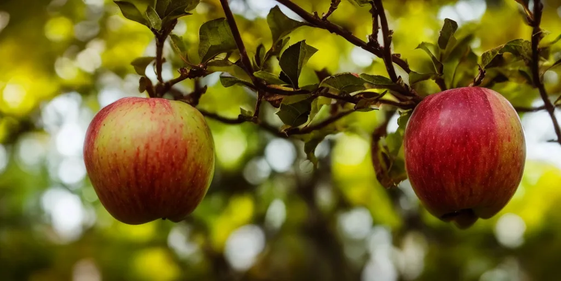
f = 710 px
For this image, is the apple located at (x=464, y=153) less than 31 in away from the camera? Yes
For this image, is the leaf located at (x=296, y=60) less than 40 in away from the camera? Yes
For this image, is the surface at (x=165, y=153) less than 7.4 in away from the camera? No
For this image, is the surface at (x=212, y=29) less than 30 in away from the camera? Yes
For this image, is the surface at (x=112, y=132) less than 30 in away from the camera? Yes
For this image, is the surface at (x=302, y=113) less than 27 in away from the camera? Yes
